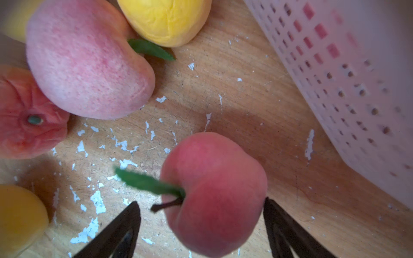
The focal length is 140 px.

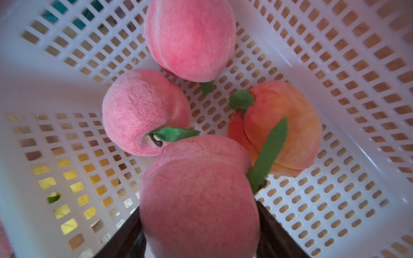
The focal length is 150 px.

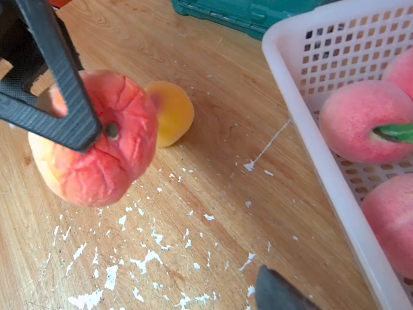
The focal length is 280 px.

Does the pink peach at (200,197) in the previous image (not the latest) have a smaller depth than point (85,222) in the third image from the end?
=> yes
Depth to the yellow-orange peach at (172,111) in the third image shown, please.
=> approx. 321 mm
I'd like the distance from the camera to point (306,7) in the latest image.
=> approx. 415 mm
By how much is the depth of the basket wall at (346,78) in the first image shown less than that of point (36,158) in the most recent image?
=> 41 mm
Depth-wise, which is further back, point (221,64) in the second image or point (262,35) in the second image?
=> point (262,35) in the second image
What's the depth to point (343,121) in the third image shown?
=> approx. 307 mm
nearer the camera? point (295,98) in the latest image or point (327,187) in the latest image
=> point (327,187) in the latest image
